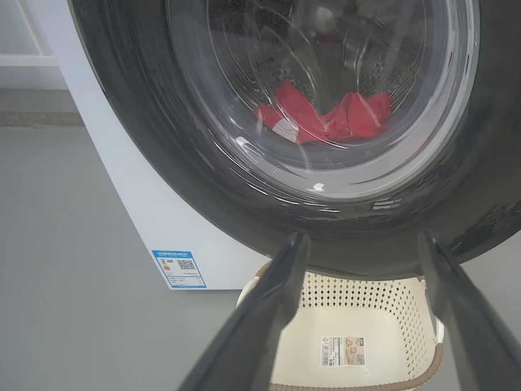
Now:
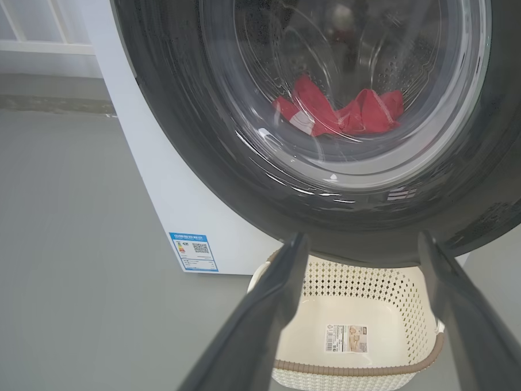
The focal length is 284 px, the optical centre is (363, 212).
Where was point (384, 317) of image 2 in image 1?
[381, 327]
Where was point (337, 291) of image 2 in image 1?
[331, 301]
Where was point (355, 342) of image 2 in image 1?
[352, 355]
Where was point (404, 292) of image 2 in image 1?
[400, 300]
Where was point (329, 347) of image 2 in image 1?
[325, 361]
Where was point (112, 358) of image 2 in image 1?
[96, 386]
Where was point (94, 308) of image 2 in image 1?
[75, 333]
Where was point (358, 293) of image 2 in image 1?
[353, 302]
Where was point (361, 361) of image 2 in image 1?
[359, 374]
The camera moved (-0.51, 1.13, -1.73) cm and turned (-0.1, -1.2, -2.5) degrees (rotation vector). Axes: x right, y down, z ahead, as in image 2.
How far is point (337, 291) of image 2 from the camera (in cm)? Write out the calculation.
In image 1: (331, 301)
Lens distortion: small
With the camera's turn undone = (331, 301) rotated by (0.1, 1.2, 2.5) degrees = (333, 299)
Disparity in y = 299 - 291 = 8 px, too small to triangulate
Estimated depth ~ 56.8 cm
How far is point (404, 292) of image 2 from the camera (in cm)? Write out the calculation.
In image 1: (400, 300)
Lens distortion: small
With the camera's turn undone = (400, 300) rotated by (0.1, 1.2, 2.5) degrees = (402, 301)
Disparity in y = 301 - 292 = 9 px, too small to triangulate
Estimated depth ~ 55.3 cm
